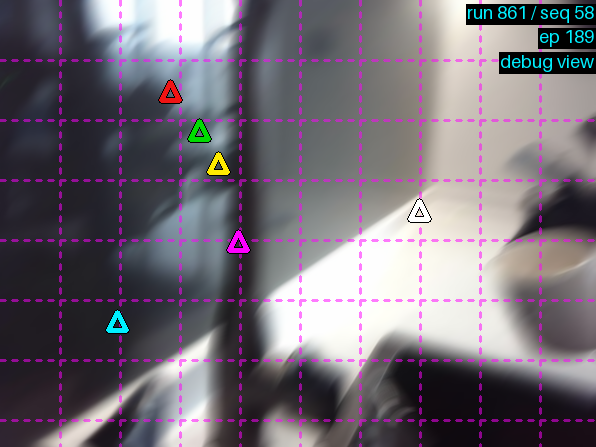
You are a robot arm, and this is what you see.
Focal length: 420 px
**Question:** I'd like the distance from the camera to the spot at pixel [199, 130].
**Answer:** Around 33.9 centimetres.

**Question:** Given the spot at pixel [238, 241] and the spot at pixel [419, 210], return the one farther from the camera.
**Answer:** The spot at pixel [419, 210].

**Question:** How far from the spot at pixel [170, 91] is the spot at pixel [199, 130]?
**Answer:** Around 4.3 centimetres.

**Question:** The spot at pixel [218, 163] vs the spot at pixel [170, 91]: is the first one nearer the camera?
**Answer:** No.

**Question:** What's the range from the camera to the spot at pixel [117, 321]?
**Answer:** Around 29.1 centimetres.

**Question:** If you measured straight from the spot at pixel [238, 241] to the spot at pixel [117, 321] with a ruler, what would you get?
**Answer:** Around 10.2 centimetres.

